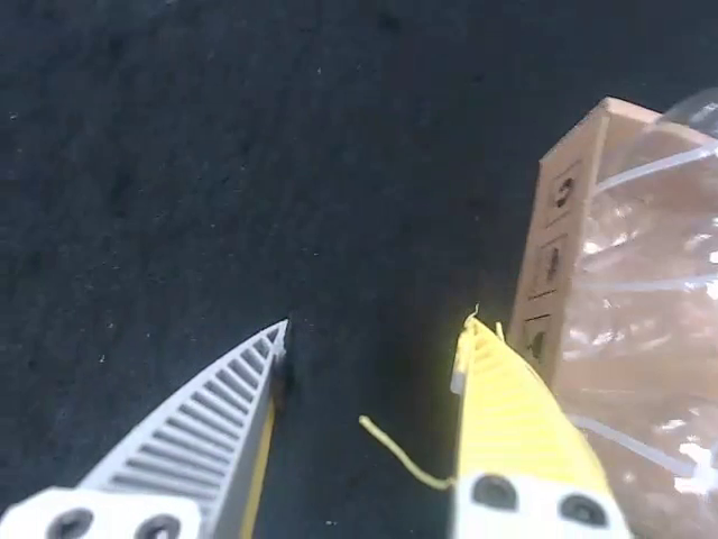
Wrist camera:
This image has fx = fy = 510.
(1) Camera-to-point at (625, 118) range? (in m)
Solution: 0.185 m.
(2) How far from the box @ (555, 225) is the point at (321, 345)? (in m)
Solution: 0.106 m.
(3) Quick check: how far is the point at (180, 199) from the point at (554, 170)? (in m)
Solution: 0.161 m.
(4) Find the distance between the box @ (555, 225) and the camera. (in m)
Solution: 0.205 m.
(5) what depth is the point at (321, 345) at
(in m)
Solution: 0.207 m.
(6) What's the camera depth reading for the point at (554, 170)? (in m)
Solution: 0.221 m.
(7) Calculate the distance from the point at (625, 118) to the point at (300, 350). (in m)
Solution: 0.149 m.
